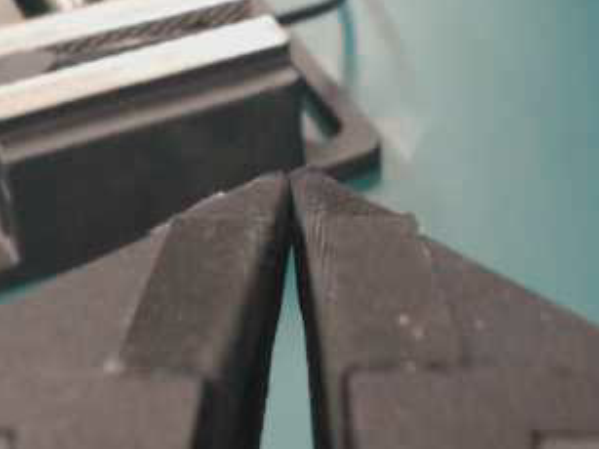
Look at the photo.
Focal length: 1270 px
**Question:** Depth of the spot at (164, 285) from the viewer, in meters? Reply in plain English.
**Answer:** The spot at (164, 285) is at a depth of 0.107 m.

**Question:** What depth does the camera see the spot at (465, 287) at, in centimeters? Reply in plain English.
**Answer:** In this image, the depth of the spot at (465, 287) is roughly 10.6 cm.

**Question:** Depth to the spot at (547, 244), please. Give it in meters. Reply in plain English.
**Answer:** Seen from the camera, the spot at (547, 244) lies at a depth of 0.405 m.

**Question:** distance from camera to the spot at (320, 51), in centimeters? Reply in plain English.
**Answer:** Along the camera's viewing axis, the spot at (320, 51) is 49.3 cm out.

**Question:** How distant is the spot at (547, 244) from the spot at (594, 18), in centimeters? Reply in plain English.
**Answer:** As the crow flies, the spot at (594, 18) to the spot at (547, 244) is 14.2 cm.

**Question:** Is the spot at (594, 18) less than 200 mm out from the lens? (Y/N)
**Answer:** N

